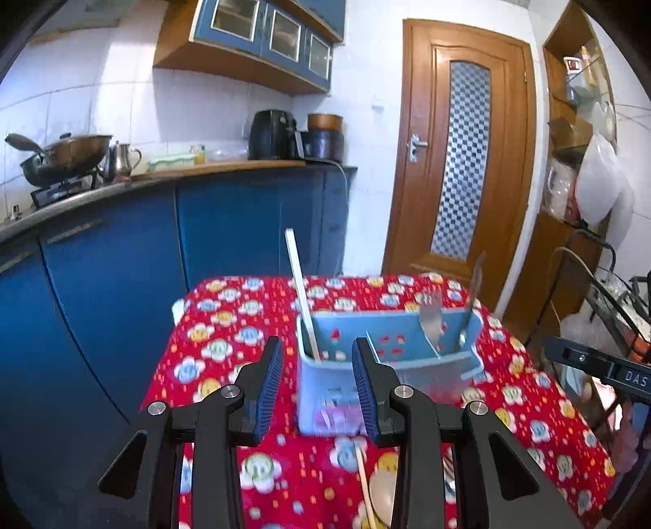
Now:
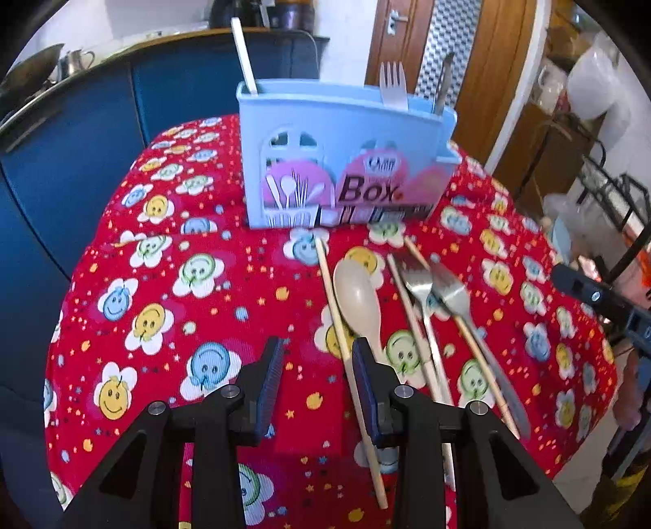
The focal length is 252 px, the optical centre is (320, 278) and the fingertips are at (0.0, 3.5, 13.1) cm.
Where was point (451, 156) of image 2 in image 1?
[475, 367]
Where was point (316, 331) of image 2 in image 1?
[354, 520]
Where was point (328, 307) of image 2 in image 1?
[363, 502]
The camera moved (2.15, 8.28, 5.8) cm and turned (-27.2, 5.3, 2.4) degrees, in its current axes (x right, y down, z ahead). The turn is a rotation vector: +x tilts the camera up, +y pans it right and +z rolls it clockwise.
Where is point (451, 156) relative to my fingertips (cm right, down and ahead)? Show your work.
Match in image 1: (475, 367)
Lens distortion: too large to triangulate
Estimated depth ~ 19.6 cm
Right of the camera ~ 12.6 cm
Down from the camera ~ -11.6 cm
From the fingertips = (right, down, depth) - fingertips = (12.6, -11.6, 19.6) - (0.0, 3.5, 13.1) = (12.6, -15.1, 6.5) cm
If I closed now, would that point be between the fingertips? no
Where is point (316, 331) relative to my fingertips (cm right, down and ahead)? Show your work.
Match in image 1: (354, 520)
Lens distortion: too large to triangulate
Estimated depth ~ 15.4 cm
Right of the camera = (x - centre x) * depth / focal length = (316 - 320) * 15.4 / 252 = -0.2 cm
Down from the camera = (y - centre y) * depth / focal length = (331 - 278) * 15.4 / 252 = 3.2 cm
From the fingertips = (right, down, depth) - fingertips = (-0.2, 3.2, 15.4) - (0.0, 3.5, 13.1) = (-0.2, -0.3, 2.3) cm
If I closed now, would that point be between the fingertips? no
